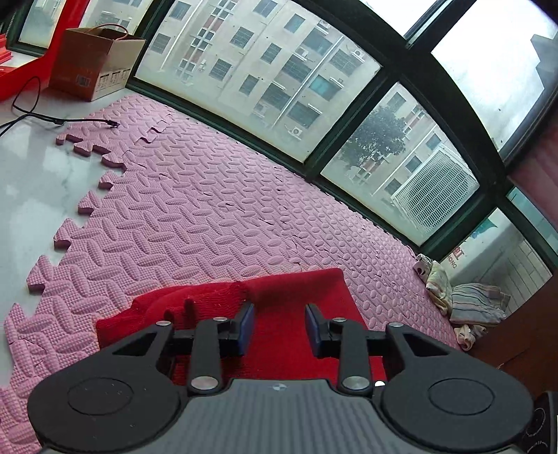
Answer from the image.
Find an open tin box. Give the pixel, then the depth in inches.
I don't see an open tin box.
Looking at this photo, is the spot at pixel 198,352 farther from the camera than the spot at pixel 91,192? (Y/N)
N.
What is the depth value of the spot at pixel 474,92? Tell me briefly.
About 20.0 inches from the camera.
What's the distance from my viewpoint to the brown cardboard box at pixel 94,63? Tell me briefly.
Roughly 12.2 inches.
